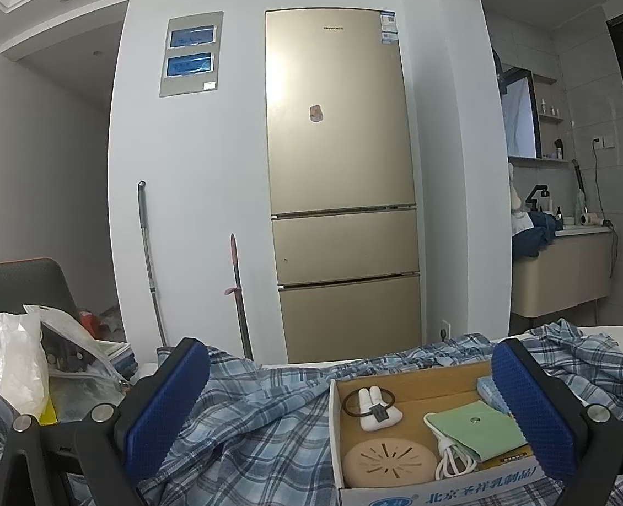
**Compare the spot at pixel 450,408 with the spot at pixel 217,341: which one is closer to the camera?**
the spot at pixel 450,408

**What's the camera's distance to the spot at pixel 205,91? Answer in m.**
1.55 meters

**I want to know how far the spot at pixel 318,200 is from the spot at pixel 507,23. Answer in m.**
1.91 meters

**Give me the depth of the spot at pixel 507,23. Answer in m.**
1.61 meters

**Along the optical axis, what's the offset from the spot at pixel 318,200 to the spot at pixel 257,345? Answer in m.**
0.55 meters

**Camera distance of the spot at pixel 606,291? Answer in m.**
1.37 meters

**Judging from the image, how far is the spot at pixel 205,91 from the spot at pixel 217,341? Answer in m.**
1.29 meters

